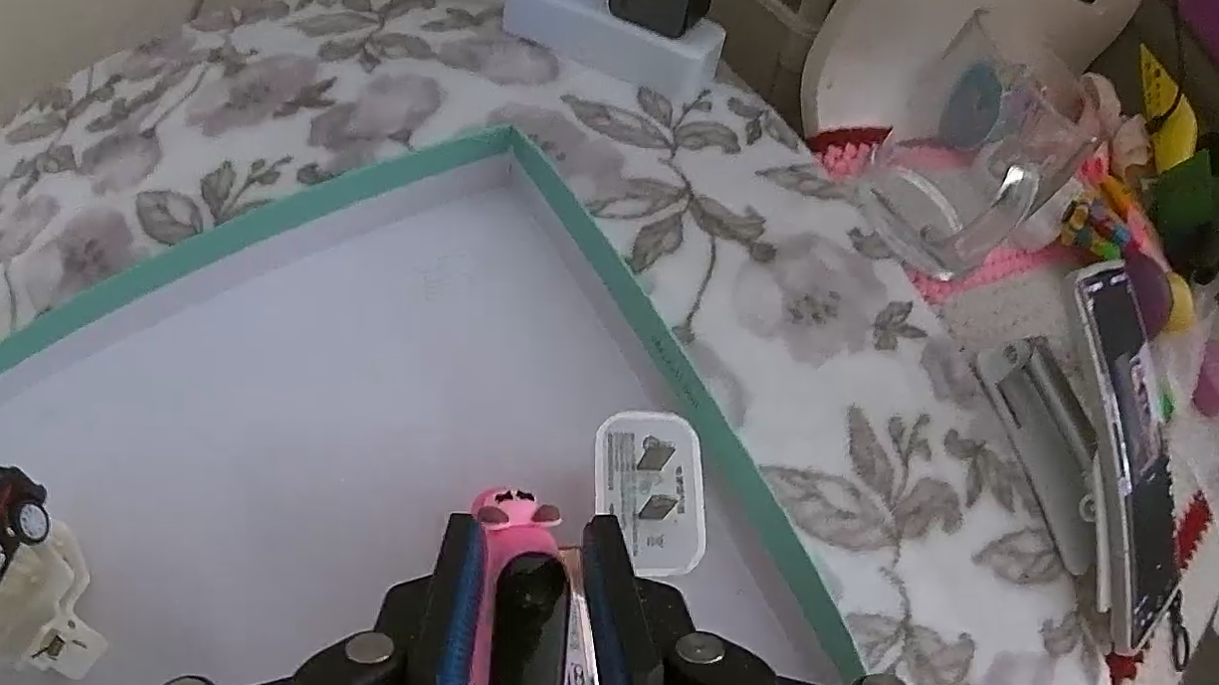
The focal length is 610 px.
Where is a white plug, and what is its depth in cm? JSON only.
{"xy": [649, 497], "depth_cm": 14.5}
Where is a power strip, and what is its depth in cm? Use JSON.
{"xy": [604, 30], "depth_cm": 27.3}
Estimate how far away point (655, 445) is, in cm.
15.1
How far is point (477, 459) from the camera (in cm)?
19.3
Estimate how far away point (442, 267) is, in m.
0.23
